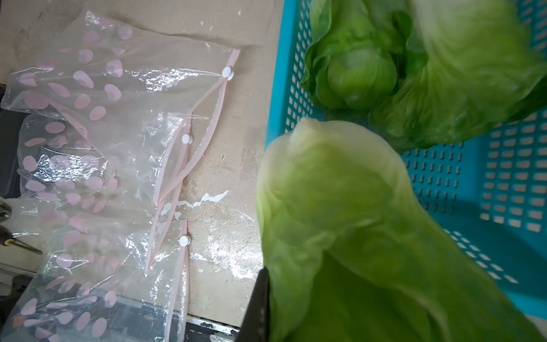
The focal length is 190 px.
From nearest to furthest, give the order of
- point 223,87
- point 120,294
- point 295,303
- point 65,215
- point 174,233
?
point 295,303, point 223,87, point 174,233, point 120,294, point 65,215

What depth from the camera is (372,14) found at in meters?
0.159

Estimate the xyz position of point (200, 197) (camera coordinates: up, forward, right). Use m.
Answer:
(-0.044, 0.328, -0.123)

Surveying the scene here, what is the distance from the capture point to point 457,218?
228mm

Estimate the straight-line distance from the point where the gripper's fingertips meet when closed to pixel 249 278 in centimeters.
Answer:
23.5

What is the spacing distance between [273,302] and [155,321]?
393 millimetres

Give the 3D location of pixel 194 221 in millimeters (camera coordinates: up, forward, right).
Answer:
(-82, 329, -133)

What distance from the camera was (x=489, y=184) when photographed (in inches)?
8.38

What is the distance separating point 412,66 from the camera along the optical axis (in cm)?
17.3

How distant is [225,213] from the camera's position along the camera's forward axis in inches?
12.41

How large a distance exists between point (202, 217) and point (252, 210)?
92 mm

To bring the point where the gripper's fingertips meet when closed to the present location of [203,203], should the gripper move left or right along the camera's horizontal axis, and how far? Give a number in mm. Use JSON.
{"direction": "left", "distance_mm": 118}

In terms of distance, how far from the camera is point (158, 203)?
1.074 ft

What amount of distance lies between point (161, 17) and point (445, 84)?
456 mm

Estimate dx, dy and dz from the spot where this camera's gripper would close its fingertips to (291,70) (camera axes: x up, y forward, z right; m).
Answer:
(0.145, 0.099, 0.019)

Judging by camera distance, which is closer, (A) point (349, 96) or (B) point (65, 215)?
(A) point (349, 96)

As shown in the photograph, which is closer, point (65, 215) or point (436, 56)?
point (436, 56)

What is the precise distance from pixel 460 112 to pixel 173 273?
43.1 centimetres

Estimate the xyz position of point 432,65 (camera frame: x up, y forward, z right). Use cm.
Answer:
(8.8, 17.1, 14.4)

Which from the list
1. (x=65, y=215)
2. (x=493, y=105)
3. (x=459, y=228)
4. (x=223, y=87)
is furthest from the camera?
(x=65, y=215)

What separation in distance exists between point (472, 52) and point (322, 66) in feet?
0.397

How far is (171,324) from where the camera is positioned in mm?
332

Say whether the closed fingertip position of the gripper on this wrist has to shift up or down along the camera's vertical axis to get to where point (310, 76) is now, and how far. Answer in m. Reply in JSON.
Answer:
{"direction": "up", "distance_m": 0.137}

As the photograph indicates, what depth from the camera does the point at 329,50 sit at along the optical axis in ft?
0.546

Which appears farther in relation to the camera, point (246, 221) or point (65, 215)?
point (65, 215)

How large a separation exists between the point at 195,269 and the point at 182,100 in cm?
27.6

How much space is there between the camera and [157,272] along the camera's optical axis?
0.343 metres
